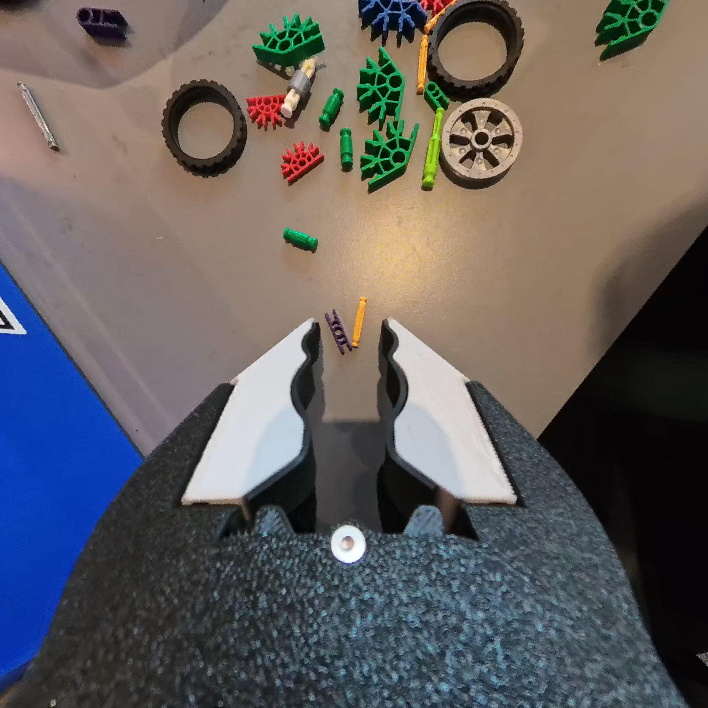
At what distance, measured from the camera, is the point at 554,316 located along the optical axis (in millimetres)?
149

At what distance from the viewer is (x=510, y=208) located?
0.15 meters

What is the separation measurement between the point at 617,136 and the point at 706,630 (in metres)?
0.33

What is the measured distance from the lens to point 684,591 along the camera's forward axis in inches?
7.99

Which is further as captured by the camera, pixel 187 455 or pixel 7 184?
pixel 7 184

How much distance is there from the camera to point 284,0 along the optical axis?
156 mm

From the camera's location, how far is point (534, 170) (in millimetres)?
148

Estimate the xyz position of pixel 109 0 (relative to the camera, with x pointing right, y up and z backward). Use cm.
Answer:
(-13.4, 19.4, -16.3)

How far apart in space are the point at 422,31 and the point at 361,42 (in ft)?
0.10

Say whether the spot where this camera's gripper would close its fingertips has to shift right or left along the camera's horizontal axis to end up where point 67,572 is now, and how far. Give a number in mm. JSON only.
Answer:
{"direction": "left", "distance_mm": 99}

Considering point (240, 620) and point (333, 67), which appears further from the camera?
point (333, 67)

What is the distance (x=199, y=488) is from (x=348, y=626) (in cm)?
4.0

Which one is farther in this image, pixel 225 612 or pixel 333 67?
pixel 333 67

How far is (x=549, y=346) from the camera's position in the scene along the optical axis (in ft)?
0.49

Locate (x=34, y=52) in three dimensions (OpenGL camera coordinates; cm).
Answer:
(-17.9, 16.9, -16.7)

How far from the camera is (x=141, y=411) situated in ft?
0.54

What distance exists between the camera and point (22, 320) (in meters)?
0.15

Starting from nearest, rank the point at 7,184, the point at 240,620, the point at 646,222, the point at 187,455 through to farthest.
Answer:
the point at 240,620 < the point at 187,455 < the point at 646,222 < the point at 7,184

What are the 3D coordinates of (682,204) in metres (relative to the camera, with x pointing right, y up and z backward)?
(0.159, 0.072, -0.143)

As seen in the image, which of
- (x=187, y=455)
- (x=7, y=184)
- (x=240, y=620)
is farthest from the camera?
(x=7, y=184)

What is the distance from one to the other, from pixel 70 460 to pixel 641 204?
0.29 metres

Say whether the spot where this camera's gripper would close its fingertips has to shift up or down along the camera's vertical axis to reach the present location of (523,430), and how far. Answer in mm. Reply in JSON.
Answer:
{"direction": "down", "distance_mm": 35}

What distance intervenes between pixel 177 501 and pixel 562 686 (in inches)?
2.70

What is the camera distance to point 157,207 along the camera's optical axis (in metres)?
0.16

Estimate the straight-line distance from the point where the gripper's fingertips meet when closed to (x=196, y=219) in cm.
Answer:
10.4

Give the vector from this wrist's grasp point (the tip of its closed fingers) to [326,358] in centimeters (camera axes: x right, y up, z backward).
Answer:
(-1.5, -1.8, -0.6)

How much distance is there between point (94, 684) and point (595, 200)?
0.22 meters
